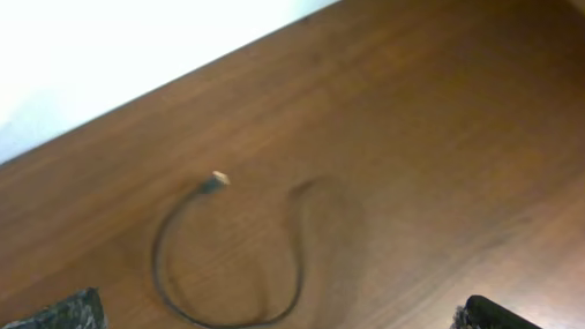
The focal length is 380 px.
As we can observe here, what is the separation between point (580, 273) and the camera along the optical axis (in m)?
0.47

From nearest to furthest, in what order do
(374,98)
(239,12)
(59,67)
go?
(59,67), (239,12), (374,98)

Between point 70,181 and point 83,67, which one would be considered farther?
point 70,181

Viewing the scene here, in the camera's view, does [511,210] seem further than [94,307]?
Yes

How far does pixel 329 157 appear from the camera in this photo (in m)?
0.49

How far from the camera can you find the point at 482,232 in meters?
0.47

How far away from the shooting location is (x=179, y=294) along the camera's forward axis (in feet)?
1.33

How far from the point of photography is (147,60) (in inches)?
17.97

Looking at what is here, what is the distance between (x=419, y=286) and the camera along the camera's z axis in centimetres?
43.8

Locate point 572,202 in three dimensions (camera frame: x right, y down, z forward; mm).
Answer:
(382, 52, 506)

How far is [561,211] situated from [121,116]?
1.955 feet

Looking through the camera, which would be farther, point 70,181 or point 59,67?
point 70,181

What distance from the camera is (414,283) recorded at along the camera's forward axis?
1.438 ft

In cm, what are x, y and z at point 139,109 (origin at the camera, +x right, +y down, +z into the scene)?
(-20.1, -7.2, 49.2)

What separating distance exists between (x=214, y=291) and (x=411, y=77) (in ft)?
1.33

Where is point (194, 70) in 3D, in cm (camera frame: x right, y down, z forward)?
(-13.6, -13.0, 52.5)

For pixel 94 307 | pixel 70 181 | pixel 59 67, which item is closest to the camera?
pixel 94 307

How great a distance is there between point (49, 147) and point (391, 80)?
1.535ft

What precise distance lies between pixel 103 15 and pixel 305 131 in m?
0.26

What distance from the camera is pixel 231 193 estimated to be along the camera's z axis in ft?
1.51

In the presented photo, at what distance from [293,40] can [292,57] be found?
30mm

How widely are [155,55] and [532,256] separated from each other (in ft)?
1.75

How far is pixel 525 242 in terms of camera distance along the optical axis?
0.47 metres
